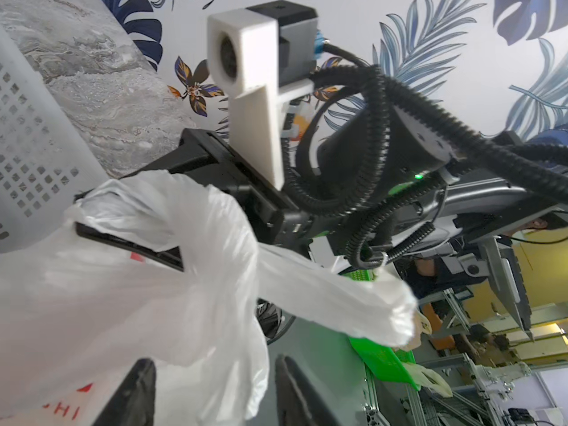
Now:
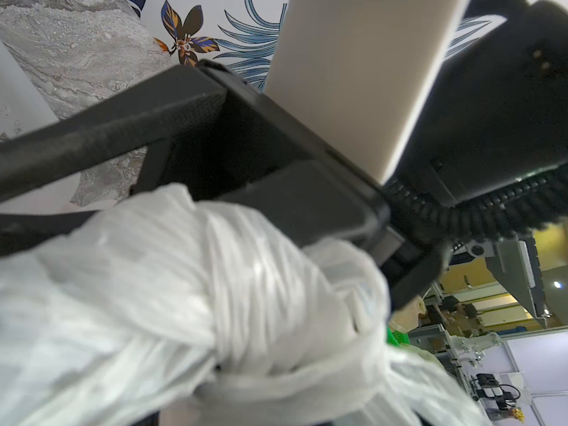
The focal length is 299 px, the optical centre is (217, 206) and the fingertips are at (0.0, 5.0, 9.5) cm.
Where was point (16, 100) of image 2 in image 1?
[72, 150]
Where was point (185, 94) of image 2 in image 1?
[187, 157]
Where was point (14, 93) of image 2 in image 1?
[70, 146]
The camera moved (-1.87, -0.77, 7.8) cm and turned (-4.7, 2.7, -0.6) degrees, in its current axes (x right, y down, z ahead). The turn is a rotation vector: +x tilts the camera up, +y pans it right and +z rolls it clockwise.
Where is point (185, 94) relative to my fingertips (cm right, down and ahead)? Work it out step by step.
Same point in image 1: (187, 157)
Lens distortion: small
Without the rotation = (187, 157) rotated by (4.7, -2.7, 0.6) degrees = (173, 131)
Shift in y = 131 - 94 = 37 px
Pixels from centre = 131 - 206 = -75 px
Depth = (focal length * move down - pixels from centre * move ahead) / shift = (299 * (-0.77) - (-75) * 7.8) / 37 = (-230.23 - (-585)) / 37 = 354.77 / 37 = 9.6 cm
Right of the camera ≈ -1.0 cm
Down from the camera ≈ -3.3 cm
Offset = (right, down, depth) - fingertips = (-1.0, -3.3, 9.6) - (0.0, 5.0, 9.5) = (-1.0, -8.3, 0.1) cm
Is that point where the fingertips would close? no
